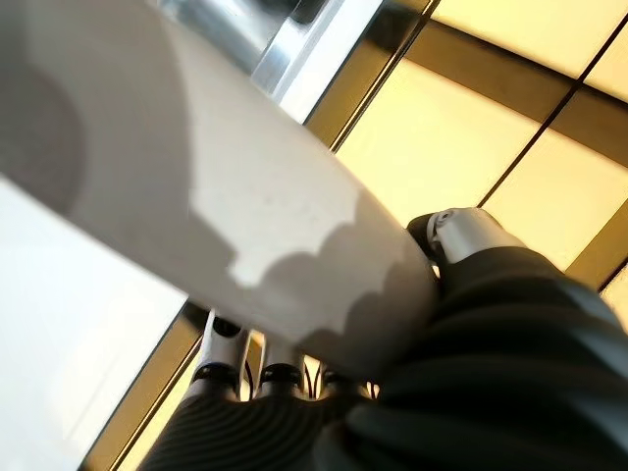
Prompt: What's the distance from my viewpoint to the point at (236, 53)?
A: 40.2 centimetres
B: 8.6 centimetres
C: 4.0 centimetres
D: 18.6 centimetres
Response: A: 40.2 centimetres

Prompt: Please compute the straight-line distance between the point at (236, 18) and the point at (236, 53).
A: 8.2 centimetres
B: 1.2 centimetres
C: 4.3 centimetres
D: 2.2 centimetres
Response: C: 4.3 centimetres

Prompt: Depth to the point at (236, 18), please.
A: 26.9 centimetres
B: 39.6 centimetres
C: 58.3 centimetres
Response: B: 39.6 centimetres

